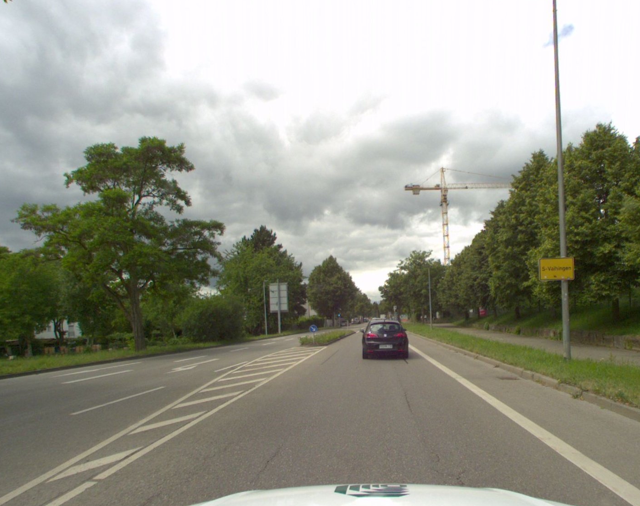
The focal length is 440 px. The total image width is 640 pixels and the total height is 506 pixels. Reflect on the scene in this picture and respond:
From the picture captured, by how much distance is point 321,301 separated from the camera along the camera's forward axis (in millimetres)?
79007

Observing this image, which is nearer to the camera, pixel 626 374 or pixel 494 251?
pixel 626 374

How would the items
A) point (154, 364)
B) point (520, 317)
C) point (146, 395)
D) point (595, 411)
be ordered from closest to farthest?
point (595, 411) < point (146, 395) < point (154, 364) < point (520, 317)

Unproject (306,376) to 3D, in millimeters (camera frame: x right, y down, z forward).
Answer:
(-326, 3164, 11202)

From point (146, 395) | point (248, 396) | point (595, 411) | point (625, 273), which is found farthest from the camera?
point (625, 273)

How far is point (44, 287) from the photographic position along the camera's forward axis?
198ft

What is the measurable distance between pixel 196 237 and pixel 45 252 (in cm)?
803

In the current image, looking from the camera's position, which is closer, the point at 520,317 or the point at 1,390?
the point at 1,390

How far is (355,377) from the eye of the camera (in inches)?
427

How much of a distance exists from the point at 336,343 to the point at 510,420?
2080cm

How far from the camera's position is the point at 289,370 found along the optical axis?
12.8m

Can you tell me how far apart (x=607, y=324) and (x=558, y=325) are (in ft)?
18.0

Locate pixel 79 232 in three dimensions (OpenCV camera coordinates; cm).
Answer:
(-1043, -72, 2099)

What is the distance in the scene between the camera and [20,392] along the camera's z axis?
10.9 meters

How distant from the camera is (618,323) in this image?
2189 centimetres

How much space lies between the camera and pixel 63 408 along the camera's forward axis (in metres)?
8.14

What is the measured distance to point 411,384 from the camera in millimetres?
9269

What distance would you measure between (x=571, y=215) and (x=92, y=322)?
56.6 metres

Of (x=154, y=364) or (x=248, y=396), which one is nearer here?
(x=248, y=396)

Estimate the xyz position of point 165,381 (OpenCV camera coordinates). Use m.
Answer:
(-3.94, 3.29, 11.53)

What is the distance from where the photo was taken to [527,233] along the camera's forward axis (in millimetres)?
30973

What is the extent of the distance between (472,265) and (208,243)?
25661mm

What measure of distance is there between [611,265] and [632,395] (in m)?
17.0
